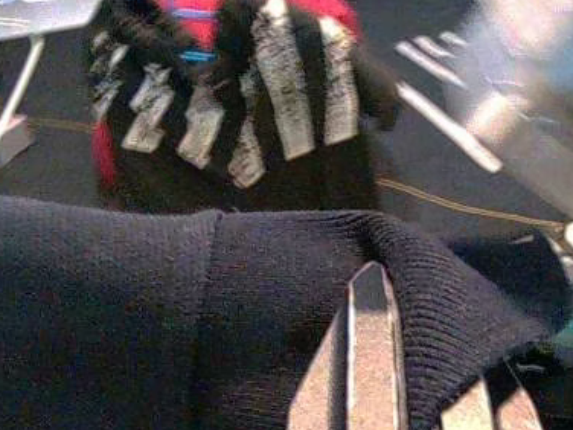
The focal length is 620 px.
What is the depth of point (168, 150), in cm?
70.5
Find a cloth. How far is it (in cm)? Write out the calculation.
Pixel: (264, 116)
Edge pixels: (94, 102), (394, 95)
Size in the image = √((394 − 94)² + (102 − 95)²) = 300 px
Real size ≈ 33.8 cm
Depth = focal length × real size / size in the image = 620 × 33.8 / 300 = 69.9 cm
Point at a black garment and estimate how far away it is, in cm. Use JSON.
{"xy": [78, 375], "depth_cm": 10.5}
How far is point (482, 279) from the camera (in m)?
0.095
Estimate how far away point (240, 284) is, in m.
0.104
